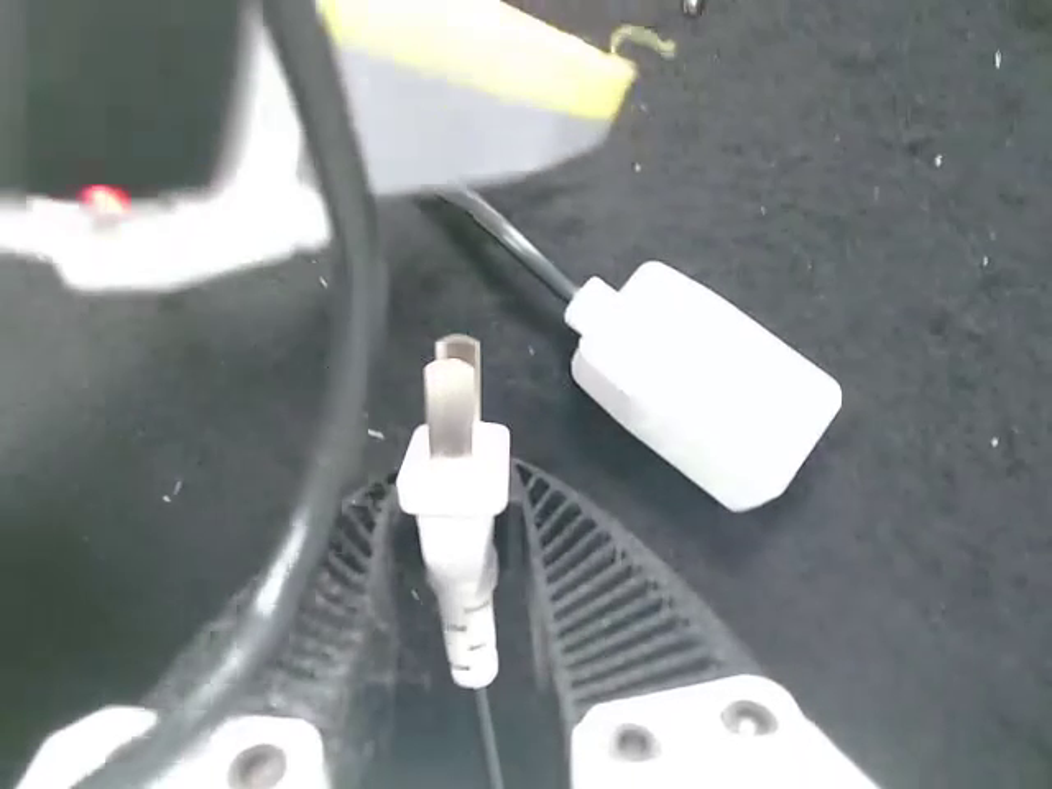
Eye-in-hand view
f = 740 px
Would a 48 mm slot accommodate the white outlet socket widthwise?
Yes.
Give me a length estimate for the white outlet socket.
56 mm.
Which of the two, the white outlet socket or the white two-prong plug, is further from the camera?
The white outlet socket.
